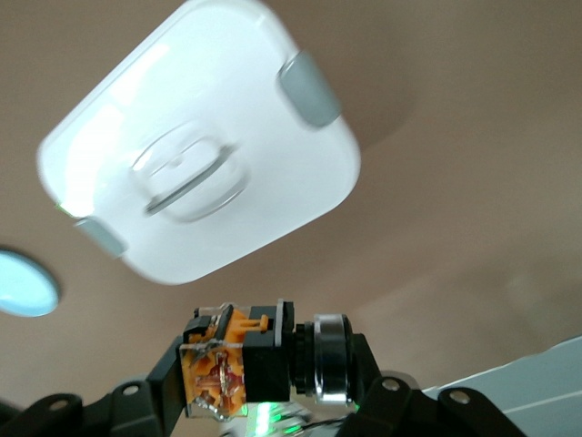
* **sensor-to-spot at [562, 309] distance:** 64 cm
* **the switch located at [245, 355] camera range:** 12 cm
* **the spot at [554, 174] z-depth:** 50 cm
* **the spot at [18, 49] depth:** 47 cm
